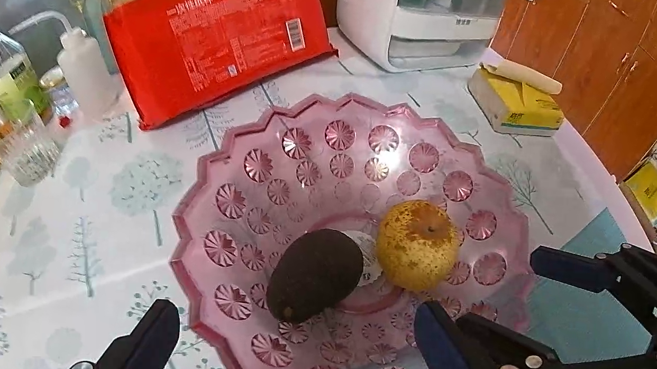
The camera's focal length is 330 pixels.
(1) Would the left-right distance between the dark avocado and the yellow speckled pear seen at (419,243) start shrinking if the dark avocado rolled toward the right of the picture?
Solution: yes
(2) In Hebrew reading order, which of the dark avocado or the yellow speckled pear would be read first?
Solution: the yellow speckled pear
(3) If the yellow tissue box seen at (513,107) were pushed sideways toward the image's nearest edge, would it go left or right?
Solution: right
